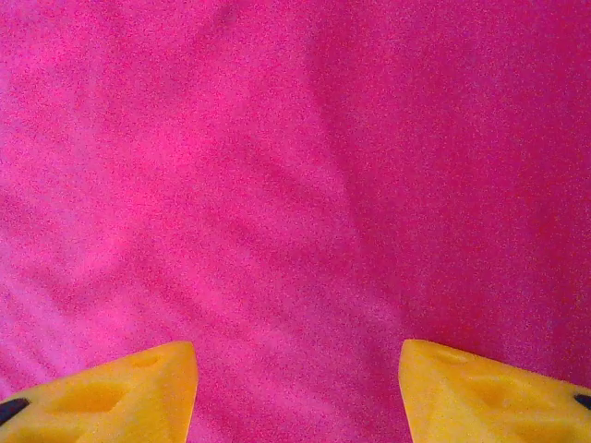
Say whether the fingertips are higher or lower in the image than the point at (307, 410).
Higher.
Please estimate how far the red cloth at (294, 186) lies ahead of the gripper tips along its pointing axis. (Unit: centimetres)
About 2.7cm.
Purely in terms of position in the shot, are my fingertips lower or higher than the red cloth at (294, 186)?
Lower.
